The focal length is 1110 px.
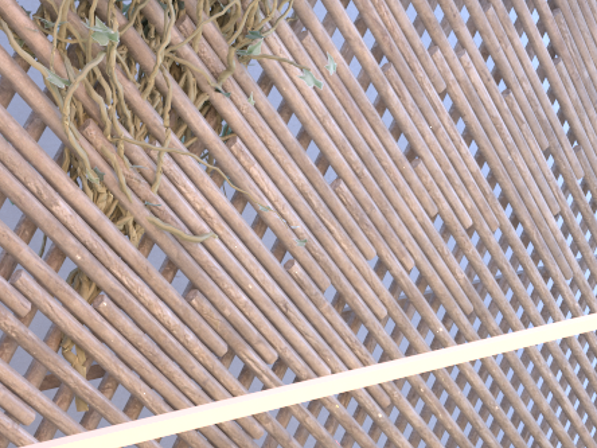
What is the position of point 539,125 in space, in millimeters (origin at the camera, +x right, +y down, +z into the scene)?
(665, -243, 3398)

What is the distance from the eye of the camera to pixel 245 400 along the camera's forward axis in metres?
0.60

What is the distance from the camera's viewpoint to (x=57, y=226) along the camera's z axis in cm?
217

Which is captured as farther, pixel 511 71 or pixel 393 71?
pixel 511 71

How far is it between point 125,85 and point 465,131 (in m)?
1.22

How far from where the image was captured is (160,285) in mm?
2342

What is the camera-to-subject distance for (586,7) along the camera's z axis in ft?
11.7

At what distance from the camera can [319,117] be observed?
273 centimetres

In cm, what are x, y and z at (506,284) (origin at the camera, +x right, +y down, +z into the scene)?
(60, 17, 338)

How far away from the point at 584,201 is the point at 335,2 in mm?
1179

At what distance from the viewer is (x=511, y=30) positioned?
10.8ft

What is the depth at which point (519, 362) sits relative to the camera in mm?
3313

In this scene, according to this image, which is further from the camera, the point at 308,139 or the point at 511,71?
the point at 511,71

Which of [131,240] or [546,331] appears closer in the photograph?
[546,331]

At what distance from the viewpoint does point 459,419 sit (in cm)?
322

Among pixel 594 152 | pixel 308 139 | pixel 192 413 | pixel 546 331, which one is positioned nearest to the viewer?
pixel 192 413

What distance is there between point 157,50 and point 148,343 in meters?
0.52

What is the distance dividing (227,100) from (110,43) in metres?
0.33

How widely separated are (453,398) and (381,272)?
425 millimetres

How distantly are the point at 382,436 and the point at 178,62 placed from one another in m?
2.60

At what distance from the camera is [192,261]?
7.92 feet

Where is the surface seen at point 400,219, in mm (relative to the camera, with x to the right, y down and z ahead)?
(248, -2, 2925)

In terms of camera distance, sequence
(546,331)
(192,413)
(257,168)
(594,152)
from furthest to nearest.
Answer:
(594,152)
(257,168)
(546,331)
(192,413)
